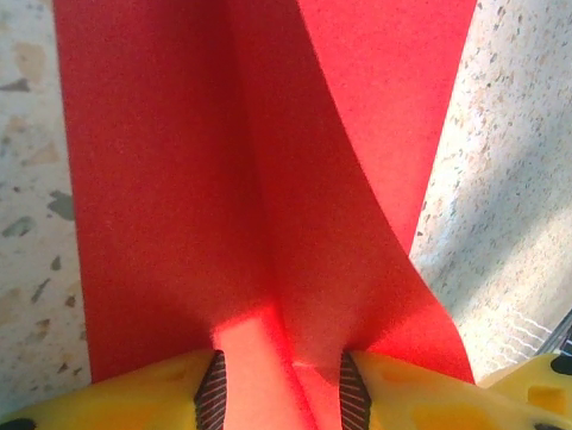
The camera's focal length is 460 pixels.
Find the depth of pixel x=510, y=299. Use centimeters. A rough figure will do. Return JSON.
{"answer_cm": 28}
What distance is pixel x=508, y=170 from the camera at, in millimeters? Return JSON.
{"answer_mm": 181}
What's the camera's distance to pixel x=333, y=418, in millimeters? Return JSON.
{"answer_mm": 125}
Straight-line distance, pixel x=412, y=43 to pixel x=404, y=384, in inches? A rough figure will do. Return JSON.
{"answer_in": 3}
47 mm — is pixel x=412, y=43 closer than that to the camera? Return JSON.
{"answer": false}
